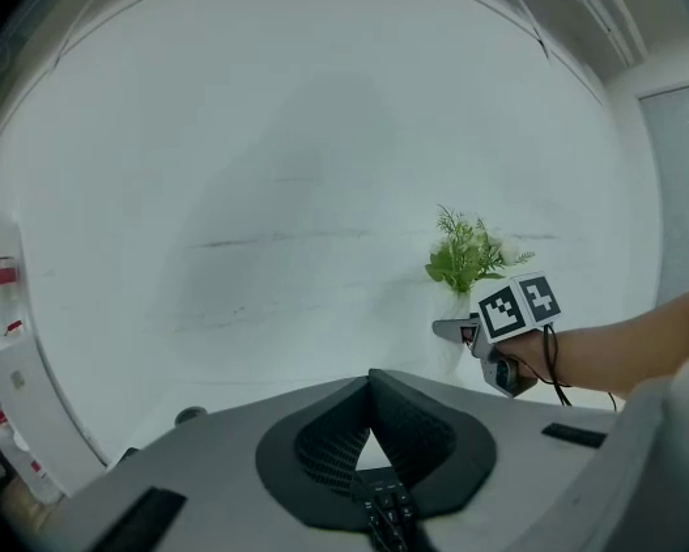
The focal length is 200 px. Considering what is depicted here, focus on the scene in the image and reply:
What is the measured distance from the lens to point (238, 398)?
41.8 cm

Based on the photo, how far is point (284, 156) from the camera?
0.360m

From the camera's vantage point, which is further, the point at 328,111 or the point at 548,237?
the point at 548,237

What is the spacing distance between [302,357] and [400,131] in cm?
54.8

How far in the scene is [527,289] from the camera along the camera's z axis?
0.540 feet

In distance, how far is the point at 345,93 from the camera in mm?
348

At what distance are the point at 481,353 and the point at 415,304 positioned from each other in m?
0.207

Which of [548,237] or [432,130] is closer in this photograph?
[432,130]

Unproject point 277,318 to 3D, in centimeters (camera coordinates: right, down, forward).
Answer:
(-13.9, 8.8, 40.3)

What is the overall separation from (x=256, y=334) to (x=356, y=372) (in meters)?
0.236

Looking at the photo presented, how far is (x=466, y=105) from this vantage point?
36.4cm

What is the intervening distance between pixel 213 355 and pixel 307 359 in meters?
0.219

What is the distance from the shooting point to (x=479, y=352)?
226 mm

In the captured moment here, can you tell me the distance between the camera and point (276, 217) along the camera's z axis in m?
0.376

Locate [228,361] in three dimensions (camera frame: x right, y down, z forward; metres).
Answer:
(-0.268, 0.193, 0.407)

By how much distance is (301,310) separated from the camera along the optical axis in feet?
1.327

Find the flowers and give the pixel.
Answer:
(467, 253)
